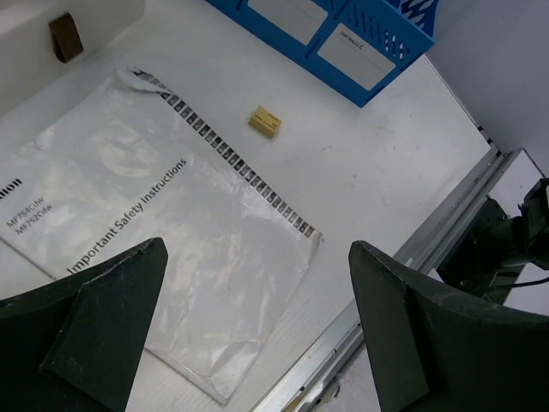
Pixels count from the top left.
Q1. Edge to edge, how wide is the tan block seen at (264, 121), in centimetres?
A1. Approximately 3.5 cm

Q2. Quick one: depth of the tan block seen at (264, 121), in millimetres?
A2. Approximately 380 mm

